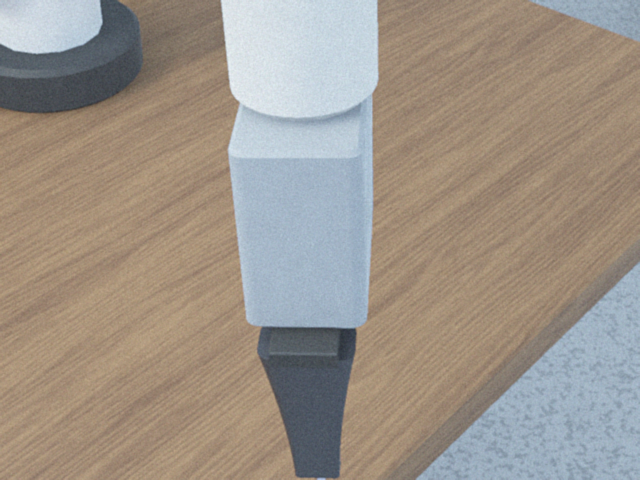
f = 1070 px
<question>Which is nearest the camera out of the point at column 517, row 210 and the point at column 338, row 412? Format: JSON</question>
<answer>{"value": "point at column 338, row 412"}</answer>
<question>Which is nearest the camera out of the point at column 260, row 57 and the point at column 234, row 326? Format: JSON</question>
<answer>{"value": "point at column 260, row 57"}</answer>
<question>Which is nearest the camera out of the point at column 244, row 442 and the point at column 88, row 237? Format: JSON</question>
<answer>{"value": "point at column 244, row 442"}</answer>
